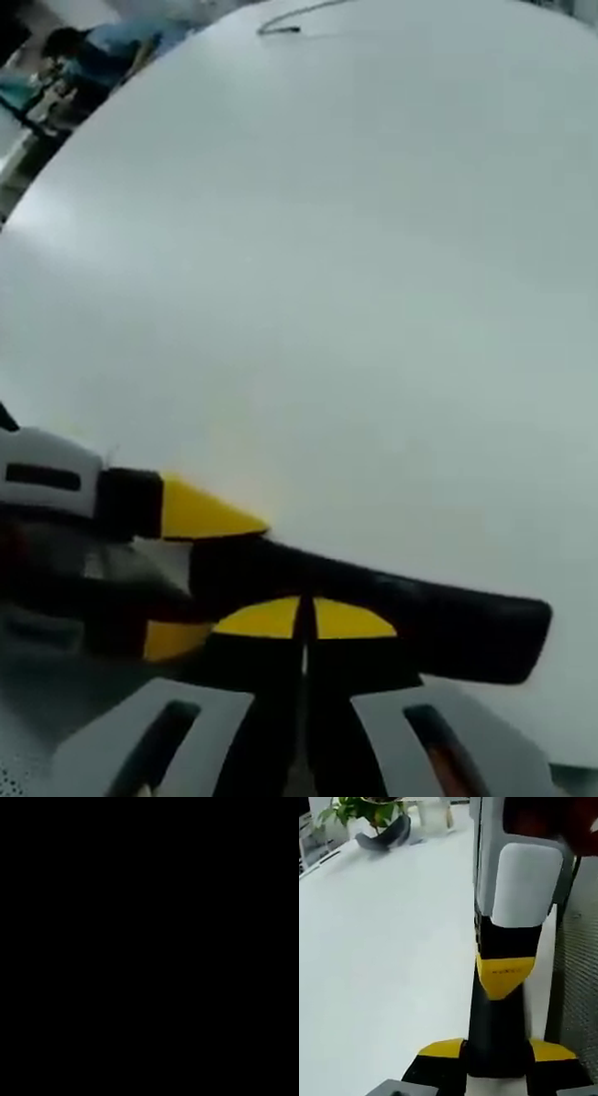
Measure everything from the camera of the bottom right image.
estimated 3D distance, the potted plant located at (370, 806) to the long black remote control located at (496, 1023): 63 centimeters
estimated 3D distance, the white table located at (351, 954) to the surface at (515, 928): 21 centimeters
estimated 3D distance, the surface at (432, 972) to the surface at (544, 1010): 10 centimeters
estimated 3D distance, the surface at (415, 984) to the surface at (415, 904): 13 centimeters
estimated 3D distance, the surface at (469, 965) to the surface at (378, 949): 11 centimeters
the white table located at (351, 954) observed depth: 22 centimeters
